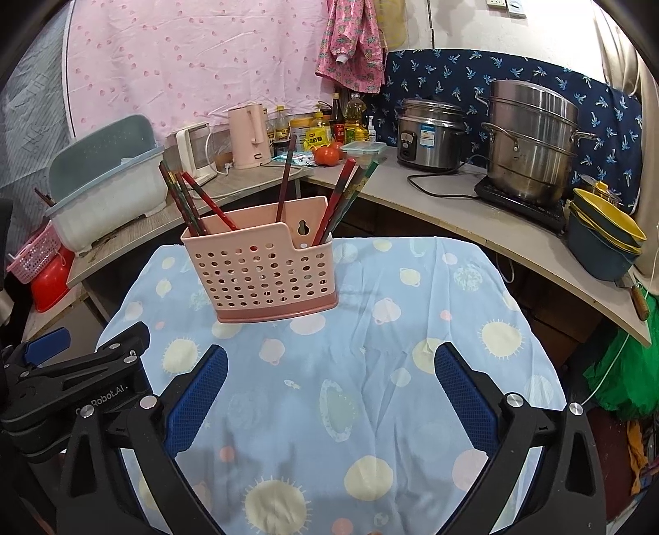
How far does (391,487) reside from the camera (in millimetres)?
176

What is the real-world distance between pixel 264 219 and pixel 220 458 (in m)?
0.303

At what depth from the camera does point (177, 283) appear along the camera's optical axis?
43.2 centimetres

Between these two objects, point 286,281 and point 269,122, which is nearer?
point 286,281

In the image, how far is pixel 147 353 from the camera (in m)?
0.307

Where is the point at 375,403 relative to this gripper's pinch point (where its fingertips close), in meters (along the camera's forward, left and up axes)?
(0.122, -0.047, -0.101)

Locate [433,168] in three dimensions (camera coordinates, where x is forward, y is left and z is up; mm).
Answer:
(791, -359, 382)

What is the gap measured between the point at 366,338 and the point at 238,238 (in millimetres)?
202

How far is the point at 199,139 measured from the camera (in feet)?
2.303

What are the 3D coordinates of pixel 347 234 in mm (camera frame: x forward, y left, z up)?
(977, -60, 164)

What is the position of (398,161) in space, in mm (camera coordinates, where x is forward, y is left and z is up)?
(933, -273, 467)

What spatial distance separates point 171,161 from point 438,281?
3.148 feet

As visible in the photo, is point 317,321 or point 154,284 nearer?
point 317,321

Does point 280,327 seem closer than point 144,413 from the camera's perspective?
No

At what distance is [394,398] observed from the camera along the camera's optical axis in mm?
253

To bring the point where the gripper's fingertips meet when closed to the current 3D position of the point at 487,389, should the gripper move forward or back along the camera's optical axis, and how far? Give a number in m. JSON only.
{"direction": "back", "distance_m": 0.062}

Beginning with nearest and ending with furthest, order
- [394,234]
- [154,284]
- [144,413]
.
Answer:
1. [144,413]
2. [154,284]
3. [394,234]

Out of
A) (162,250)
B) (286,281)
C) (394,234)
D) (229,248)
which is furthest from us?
(394,234)

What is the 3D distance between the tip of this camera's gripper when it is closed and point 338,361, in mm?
182

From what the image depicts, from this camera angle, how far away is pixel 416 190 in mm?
663

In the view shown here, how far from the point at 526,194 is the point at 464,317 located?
0.466 m

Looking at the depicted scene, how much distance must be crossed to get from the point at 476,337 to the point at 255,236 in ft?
1.016

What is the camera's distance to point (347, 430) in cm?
23.0

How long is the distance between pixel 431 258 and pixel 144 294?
21.82 inches

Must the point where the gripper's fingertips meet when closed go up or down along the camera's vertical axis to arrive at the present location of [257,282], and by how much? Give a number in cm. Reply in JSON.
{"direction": "up", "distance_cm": 3.0}

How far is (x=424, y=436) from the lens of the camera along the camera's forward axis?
0.213 m

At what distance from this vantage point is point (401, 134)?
2.584 ft
